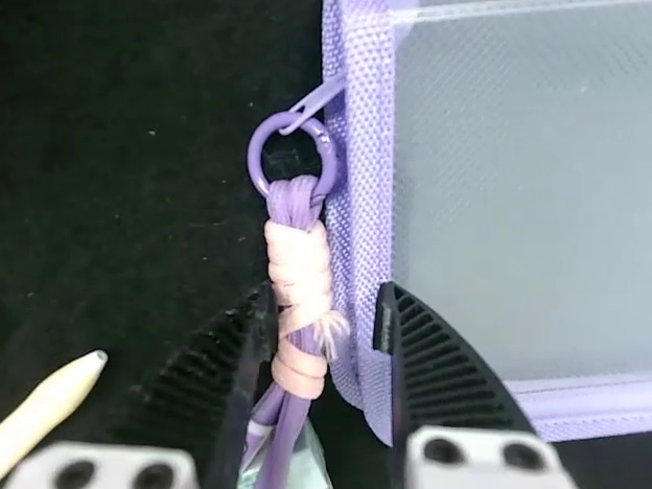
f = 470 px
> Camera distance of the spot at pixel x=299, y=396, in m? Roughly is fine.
Around 0.14 m.
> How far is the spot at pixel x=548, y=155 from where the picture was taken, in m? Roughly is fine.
Around 0.14 m.
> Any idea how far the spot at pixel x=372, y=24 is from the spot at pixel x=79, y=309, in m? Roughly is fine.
Around 0.12 m.
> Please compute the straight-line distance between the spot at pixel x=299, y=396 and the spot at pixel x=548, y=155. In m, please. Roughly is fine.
Around 0.10 m.
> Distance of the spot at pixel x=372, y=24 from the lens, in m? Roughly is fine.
Around 0.12 m.
